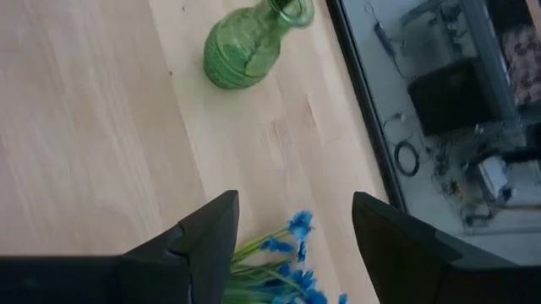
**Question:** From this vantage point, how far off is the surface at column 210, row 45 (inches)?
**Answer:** Looking through the camera, the surface at column 210, row 45 is about 10.6 in away.

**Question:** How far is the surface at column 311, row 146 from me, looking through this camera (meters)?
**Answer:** The surface at column 311, row 146 is at a depth of 0.383 m.

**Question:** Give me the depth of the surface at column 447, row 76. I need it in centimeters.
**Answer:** The surface at column 447, row 76 lies at roughly 210.3 cm from the camera.

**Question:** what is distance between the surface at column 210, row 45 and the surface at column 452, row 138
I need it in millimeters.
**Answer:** The surface at column 210, row 45 and the surface at column 452, row 138 are 2872 mm apart.

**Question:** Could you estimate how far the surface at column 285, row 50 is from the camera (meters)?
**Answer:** Measured from the camera, the surface at column 285, row 50 is 0.390 m away.

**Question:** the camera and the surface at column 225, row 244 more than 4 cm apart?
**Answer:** yep

